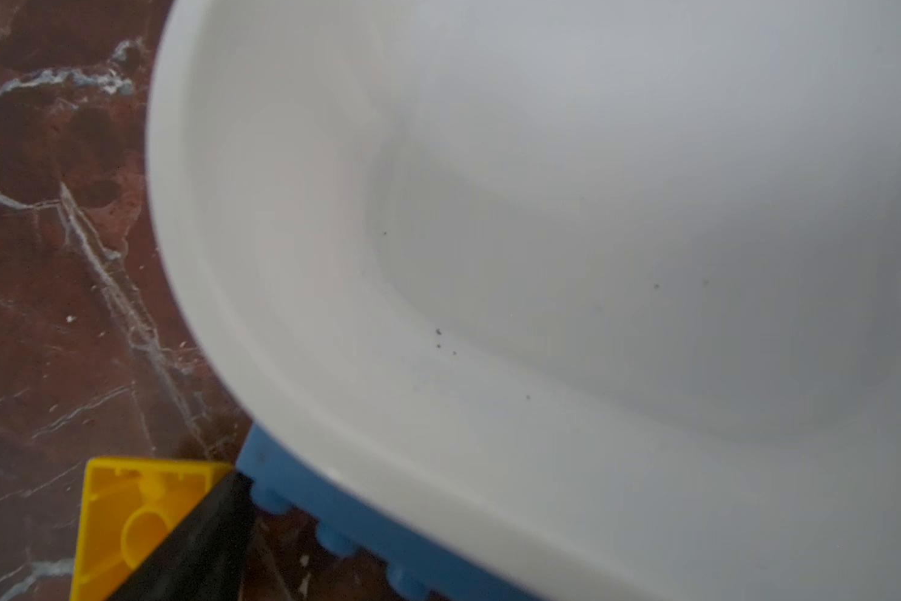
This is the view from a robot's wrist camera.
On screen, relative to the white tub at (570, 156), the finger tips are lower.
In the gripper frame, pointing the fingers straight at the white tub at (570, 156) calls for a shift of 0.050 metres right and 0.060 metres up.
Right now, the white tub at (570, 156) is 0.092 metres from the gripper tips.
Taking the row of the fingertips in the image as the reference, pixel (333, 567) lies below it.
